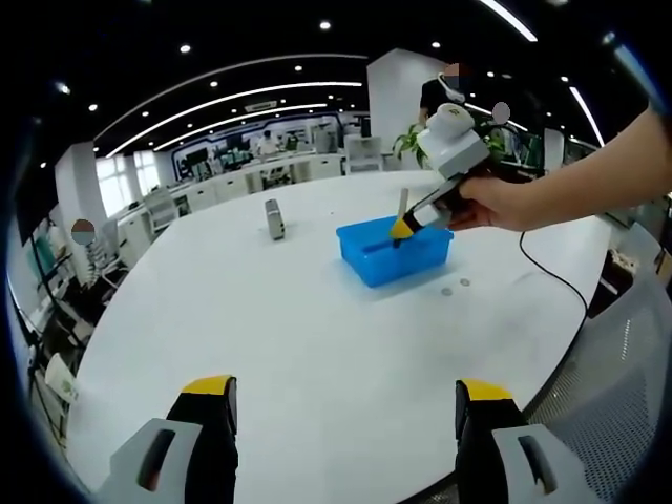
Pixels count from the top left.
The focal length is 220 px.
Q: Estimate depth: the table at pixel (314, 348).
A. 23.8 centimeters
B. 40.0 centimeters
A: A
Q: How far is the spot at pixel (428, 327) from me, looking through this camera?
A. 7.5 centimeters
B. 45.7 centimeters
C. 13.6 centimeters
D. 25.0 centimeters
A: D
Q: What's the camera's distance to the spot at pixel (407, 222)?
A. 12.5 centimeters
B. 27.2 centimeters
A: B
